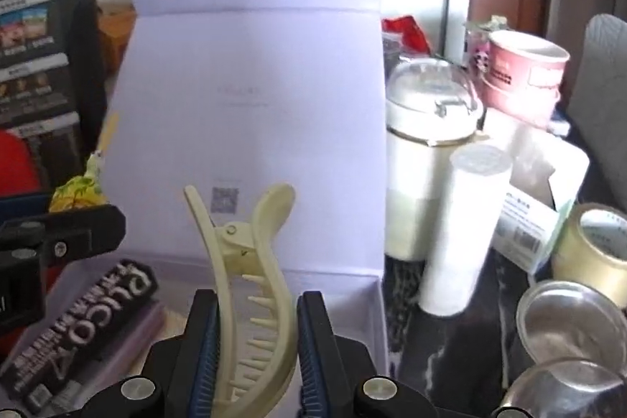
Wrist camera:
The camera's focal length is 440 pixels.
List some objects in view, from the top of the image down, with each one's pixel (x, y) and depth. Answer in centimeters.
white canister: [433, 108], 29.5 cm
white paper towel roll: [478, 176], 25.3 cm

